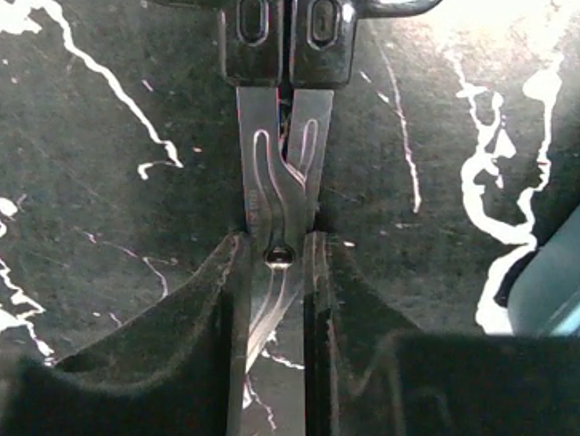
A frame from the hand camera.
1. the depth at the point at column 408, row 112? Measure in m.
Approximately 0.131m.
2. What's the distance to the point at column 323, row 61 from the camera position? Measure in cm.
Approximately 11.9cm.
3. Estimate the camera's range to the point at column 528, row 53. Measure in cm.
Approximately 12.2cm.
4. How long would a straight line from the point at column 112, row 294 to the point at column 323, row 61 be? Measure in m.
Approximately 0.084m.
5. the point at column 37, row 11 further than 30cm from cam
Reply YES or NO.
NO.
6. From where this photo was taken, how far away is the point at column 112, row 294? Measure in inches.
Approximately 6.4in.
